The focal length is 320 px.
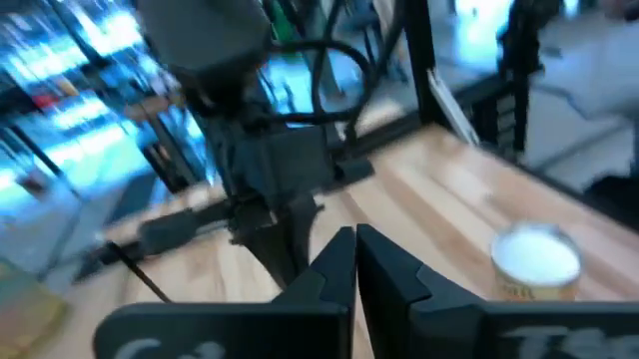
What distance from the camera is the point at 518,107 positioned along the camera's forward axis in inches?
27.64

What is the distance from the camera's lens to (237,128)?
22.3 cm

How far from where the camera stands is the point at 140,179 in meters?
2.84

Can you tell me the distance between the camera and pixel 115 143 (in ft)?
11.51

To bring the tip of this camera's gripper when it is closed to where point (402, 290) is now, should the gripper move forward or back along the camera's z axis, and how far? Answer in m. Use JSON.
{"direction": "back", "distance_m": 0.046}

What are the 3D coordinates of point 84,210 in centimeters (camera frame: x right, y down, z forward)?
(-200.0, 23.9, 268.4)

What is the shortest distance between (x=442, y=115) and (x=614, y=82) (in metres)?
2.18

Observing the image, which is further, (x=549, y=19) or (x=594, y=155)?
(x=594, y=155)

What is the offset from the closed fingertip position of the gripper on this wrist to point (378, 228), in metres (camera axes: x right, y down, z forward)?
(0.074, 0.050, 0.375)

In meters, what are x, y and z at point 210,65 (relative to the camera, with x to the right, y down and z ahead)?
(-0.061, -0.063, 0.173)

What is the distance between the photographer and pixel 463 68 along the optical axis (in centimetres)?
261.3

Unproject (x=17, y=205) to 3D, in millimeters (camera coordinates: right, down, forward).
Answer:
(-3058, 235, 3204)

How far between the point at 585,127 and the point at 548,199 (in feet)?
5.92

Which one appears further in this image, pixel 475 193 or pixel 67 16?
pixel 67 16

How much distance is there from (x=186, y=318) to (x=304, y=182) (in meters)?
0.17

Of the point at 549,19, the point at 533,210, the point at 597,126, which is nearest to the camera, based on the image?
the point at 533,210

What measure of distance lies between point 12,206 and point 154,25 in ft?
14.14

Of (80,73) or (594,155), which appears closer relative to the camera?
(594,155)

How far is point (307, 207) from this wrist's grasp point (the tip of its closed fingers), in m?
0.14

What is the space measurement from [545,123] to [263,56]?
2218mm

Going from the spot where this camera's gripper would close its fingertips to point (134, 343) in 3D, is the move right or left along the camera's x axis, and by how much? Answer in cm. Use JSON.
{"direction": "left", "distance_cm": 3.2}

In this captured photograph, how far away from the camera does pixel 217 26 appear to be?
0.558 ft

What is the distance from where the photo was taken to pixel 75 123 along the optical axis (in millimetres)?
3177

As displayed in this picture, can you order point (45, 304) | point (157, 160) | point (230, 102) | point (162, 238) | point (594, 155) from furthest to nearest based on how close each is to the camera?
point (157, 160) → point (594, 155) → point (45, 304) → point (230, 102) → point (162, 238)

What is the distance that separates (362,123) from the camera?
2.386 feet

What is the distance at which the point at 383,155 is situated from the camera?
634mm

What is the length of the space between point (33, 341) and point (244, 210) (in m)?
0.24
